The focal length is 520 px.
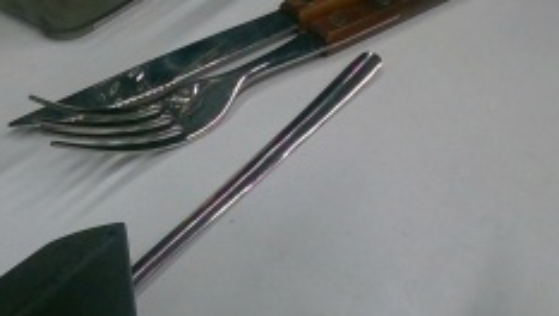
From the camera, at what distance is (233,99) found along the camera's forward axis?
0.18 metres

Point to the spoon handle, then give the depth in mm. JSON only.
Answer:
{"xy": [262, 159], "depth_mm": 166}

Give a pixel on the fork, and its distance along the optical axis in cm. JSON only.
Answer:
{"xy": [154, 123], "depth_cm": 17.3}

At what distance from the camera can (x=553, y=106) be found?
0.19 m

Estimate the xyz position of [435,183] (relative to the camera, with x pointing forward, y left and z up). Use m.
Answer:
(0.162, -0.050, -0.008)

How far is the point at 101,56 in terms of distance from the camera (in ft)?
0.66

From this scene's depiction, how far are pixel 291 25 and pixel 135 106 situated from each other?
0.07 m

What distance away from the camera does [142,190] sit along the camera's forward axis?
6.18 inches

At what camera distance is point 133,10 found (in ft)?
0.72

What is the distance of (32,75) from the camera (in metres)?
0.19

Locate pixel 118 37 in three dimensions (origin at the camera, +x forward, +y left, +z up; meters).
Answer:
(0.208, 0.060, 0.045)

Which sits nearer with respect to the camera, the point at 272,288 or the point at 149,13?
the point at 272,288

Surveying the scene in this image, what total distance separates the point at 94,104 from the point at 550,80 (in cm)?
17.0

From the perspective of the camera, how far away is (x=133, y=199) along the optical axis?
0.15 meters

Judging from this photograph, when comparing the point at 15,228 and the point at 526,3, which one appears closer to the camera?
the point at 15,228

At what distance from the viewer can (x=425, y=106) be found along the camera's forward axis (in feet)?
0.61

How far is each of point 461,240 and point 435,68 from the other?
0.08 meters

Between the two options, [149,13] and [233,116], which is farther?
[149,13]
